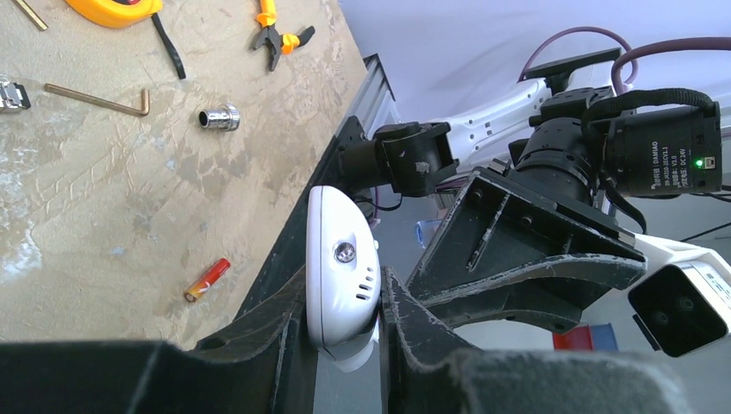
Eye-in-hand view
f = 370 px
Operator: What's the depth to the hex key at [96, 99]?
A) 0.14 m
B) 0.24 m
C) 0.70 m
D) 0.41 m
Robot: B)
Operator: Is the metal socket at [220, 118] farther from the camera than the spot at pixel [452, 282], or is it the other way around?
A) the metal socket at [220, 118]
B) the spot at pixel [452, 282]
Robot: A)
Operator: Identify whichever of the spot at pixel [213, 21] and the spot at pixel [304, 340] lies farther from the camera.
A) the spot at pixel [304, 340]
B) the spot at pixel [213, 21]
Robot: B)
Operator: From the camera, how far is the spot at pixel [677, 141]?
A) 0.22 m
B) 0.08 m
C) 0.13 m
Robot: A)
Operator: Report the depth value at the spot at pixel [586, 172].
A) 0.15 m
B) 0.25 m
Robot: B)
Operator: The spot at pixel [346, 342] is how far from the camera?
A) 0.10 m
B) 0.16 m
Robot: A)
